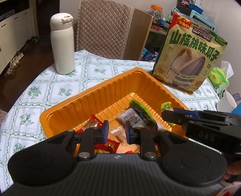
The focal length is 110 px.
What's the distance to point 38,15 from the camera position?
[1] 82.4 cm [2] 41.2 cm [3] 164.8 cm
[3] 164.8 cm

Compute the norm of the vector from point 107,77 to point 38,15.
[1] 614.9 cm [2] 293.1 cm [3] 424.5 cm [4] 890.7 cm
[2] 293.1 cm

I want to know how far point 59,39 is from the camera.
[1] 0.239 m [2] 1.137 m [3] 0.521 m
[1] 0.239 m

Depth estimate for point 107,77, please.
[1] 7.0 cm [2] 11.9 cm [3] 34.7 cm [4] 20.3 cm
[3] 34.7 cm

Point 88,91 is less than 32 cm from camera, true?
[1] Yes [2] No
[1] Yes

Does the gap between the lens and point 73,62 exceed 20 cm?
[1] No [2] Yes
[2] Yes

